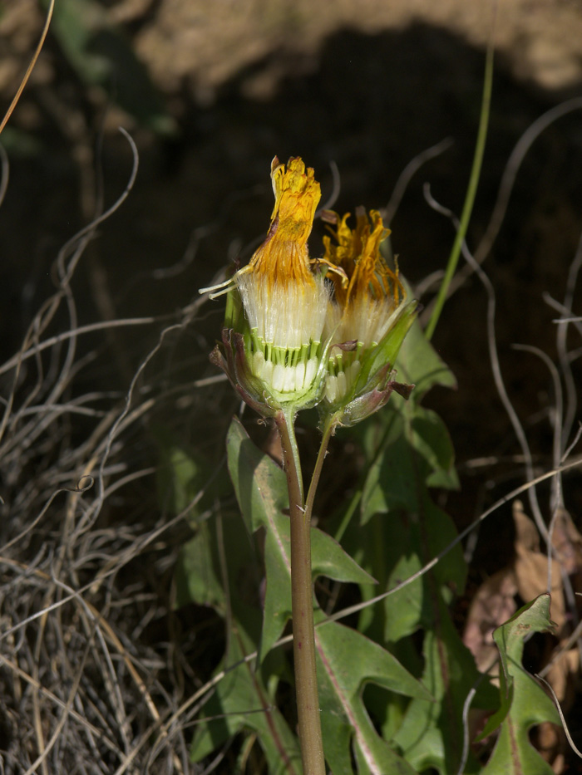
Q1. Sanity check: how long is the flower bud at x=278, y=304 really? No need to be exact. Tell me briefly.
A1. Estimated 2 cm.

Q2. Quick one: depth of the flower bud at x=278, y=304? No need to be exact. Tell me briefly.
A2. 10 cm, roughly.

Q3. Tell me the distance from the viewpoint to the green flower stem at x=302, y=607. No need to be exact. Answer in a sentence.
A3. It's roughly 10 cm from the lens.

